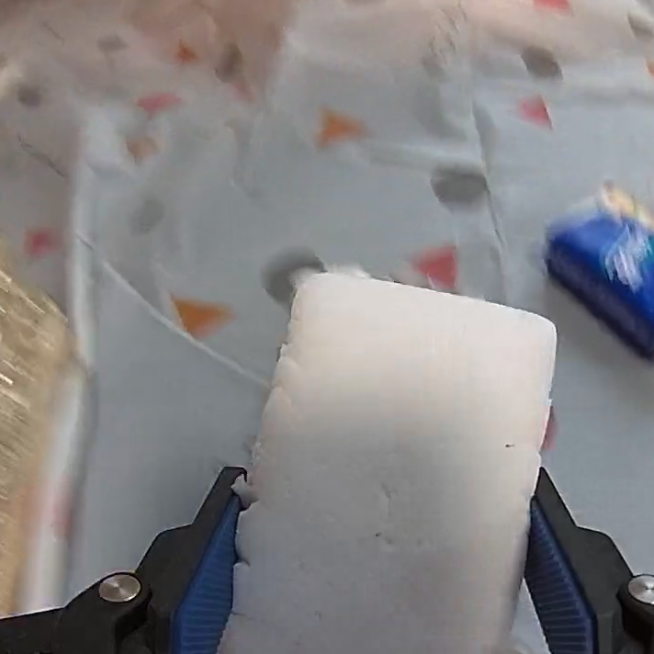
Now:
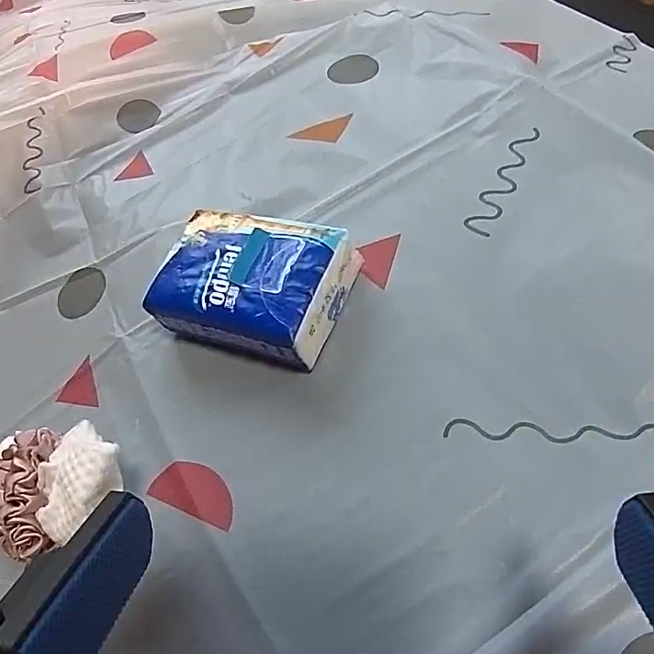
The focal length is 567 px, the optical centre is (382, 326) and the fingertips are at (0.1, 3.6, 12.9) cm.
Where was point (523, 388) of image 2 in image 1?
out of view
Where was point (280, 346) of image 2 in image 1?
[652, 336]
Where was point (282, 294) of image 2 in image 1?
out of view
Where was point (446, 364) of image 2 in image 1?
out of view
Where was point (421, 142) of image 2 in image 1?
out of view
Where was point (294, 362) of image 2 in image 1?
[651, 353]
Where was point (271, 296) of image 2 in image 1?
out of view
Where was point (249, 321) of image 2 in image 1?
[642, 306]
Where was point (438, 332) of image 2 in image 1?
out of view
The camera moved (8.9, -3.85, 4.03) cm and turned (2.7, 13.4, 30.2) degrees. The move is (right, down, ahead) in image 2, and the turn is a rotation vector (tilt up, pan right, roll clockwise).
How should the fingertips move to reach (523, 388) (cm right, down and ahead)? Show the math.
Match in image 1: out of view, so can't triangulate
Depth by eye ≈ 19.7 cm
Right of the camera = (x - centre x) · depth / focal length = (523 - 382) · 19.7 / 567 = 4.9 cm
Down from the camera = (y - centre y) · depth / focal length = (388 - 326) · 19.7 / 567 = 2.2 cm
From the fingertips = (right, down, depth) - fingertips = (4.9, 2.2, 19.7) - (0.1, 3.6, 12.9) = (4.8, -1.4, 6.8) cm
If I closed now, would that point be between the fingertips? no
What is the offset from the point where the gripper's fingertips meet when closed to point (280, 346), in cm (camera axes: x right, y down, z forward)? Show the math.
Match in image 1: (652, 336)
Lens distortion: too large to triangulate
Depth by eye ≈ 20.3 cm
Right of the camera = (x - centre x) · depth / focal length = (280 - 382) · 20.3 / 567 = -3.7 cm
Down from the camera = (y - centre y) · depth / focal length = (346 - 326) · 20.3 / 567 = 0.7 cm
From the fingertips = (right, down, depth) - fingertips = (-3.7, 0.7, 20.3) - (0.1, 3.6, 12.9) = (-3.8, -2.9, 7.4) cm
If I closed now, would that point be between the fingertips? no
